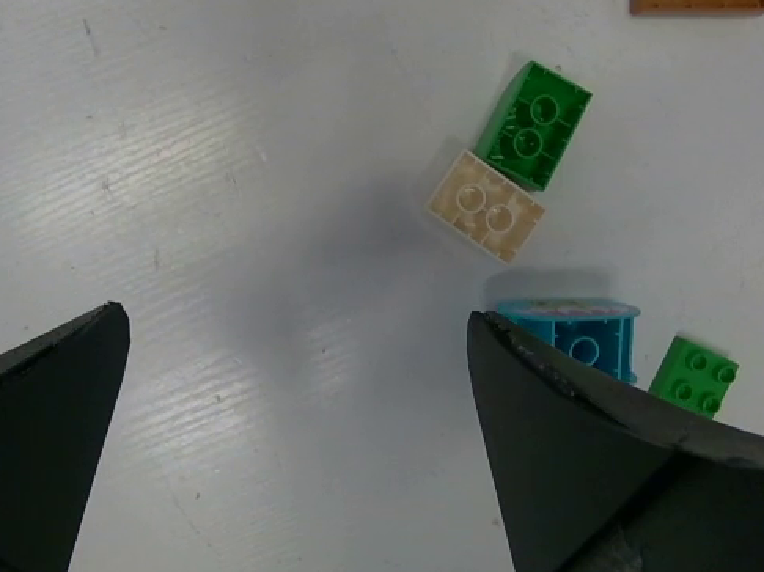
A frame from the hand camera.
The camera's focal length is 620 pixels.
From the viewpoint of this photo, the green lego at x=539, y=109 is 27.0 centimeters away.
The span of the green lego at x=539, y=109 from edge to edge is 3.4 centimeters.
